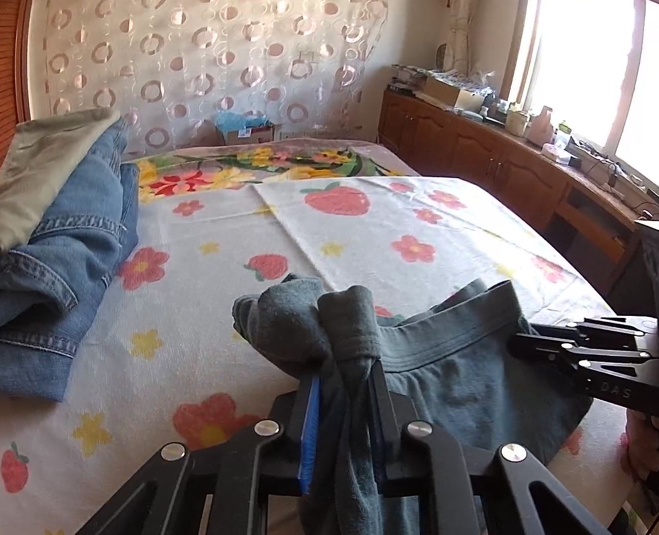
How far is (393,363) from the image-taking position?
0.532ft

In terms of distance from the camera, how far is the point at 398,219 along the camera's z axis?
33.9 centimetres

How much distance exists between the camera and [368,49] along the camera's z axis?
1.717 meters

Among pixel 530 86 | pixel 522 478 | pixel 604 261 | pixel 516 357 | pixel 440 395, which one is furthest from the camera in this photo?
pixel 530 86

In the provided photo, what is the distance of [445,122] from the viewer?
156.0cm

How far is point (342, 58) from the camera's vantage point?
170.8cm

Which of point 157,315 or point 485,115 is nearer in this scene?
point 157,315

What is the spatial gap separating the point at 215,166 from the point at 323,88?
1.137 metres

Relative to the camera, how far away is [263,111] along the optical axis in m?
1.802

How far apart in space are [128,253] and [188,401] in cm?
16.2

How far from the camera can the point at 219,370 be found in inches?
6.83

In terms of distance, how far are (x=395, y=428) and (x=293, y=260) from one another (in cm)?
20.1

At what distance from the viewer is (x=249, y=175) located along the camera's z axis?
1060mm

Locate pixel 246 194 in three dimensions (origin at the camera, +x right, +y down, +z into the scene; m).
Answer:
(-0.098, -0.087, 0.350)

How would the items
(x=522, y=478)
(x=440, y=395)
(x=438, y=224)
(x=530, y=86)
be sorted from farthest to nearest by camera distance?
(x=530, y=86), (x=438, y=224), (x=440, y=395), (x=522, y=478)

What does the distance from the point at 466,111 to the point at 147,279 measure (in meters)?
1.823

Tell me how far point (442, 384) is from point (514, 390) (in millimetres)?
60

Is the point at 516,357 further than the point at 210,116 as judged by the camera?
No

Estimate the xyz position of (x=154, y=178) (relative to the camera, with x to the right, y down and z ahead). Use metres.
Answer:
(-0.658, -0.346, 0.995)

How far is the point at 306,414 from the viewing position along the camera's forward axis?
0.268ft

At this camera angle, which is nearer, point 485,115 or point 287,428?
point 287,428

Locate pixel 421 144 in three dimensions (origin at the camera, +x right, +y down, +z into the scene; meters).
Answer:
(0.569, -0.787, 1.789)

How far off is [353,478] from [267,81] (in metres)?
2.088
